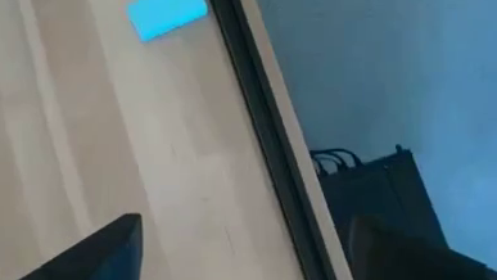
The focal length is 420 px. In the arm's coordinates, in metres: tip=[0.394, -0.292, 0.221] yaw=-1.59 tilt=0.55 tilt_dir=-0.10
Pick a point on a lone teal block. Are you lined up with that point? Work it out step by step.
Lone teal block: pixel (168, 8)
Where the gripper would land: (200, 245)
Error right in the picture ≈ -0.028 m
Error up in the picture ≈ 0.192 m
Picture right, in the arm's axes = (cos(yaw), sin(yaw)) = (cos(-1.59), sin(-1.59)) = (-0.019, -1.000)
Picture up, in the arm's axes = (-sin(yaw), cos(yaw)) = (1.000, -0.019)
Move = error right × picture right + error up × picture up = -0.028 × (-0.019, -1.000) + 0.192 × (1.000, -0.019) = (0.193, 0.024) m
Target = tip + move = (0.394, -0.292) + (0.193, 0.024) = (0.587, -0.268) m
Distance to move = √(0.193² + 0.024²) = 0.194 m
Lined up (within 0.02 m)? 0.194 ≥ 0.02, so no
